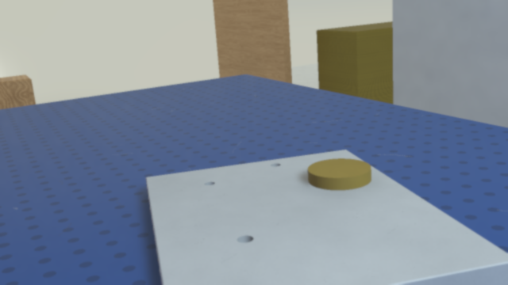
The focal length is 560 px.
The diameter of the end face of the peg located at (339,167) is 3.4 centimetres.
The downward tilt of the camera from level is 15 degrees.
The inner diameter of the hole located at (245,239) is 0.7 centimetres.
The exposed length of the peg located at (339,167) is 0.7 centimetres.
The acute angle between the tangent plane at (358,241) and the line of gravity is 90 degrees.
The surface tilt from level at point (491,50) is 90 degrees.
